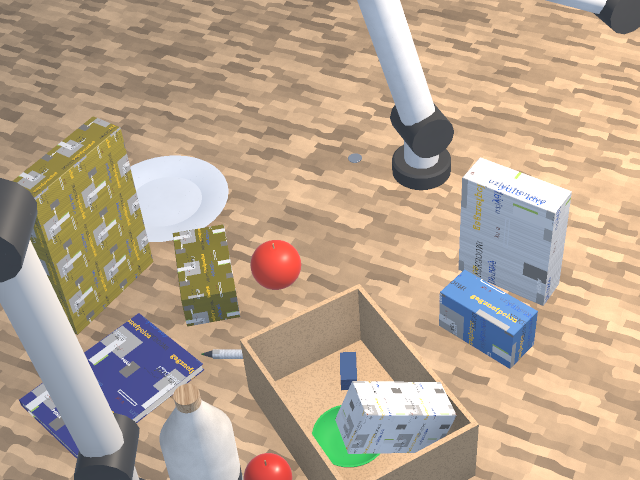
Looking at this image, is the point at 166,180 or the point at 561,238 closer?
the point at 561,238

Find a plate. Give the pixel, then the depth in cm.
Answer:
(178, 194), 193.0 cm

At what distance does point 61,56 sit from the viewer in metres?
2.277

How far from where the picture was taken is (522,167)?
1.930 meters

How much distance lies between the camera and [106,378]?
1.622m

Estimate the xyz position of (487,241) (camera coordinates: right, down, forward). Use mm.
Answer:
(263, 2, 1673)

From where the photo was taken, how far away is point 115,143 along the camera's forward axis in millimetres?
1615

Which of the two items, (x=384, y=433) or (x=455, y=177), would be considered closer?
(x=384, y=433)

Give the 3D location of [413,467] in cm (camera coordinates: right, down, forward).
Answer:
(12.0, 29.3, 137.4)

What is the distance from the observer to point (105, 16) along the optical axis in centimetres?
237.9

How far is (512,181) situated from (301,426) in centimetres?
49.8

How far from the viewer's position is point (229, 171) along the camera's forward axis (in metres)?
1.973

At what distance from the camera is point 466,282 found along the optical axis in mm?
1630

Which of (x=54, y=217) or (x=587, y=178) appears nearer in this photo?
(x=54, y=217)

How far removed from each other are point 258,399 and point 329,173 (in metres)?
0.533

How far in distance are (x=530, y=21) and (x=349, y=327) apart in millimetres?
958

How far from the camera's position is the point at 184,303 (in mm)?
1668

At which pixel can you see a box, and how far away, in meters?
(87,220), 1.625 meters

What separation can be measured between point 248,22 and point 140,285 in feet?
2.588
